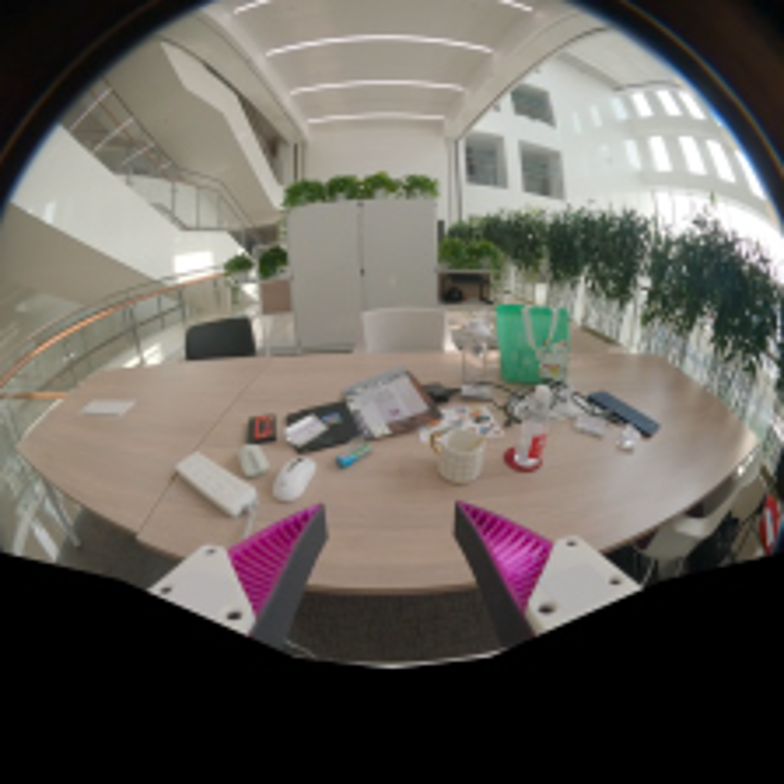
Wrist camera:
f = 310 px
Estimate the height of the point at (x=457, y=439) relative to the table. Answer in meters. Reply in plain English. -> It's 0.060 m up.
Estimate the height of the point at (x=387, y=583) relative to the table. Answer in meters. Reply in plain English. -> It's 0.000 m up.
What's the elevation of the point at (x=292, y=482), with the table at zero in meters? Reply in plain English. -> It's 0.031 m up.
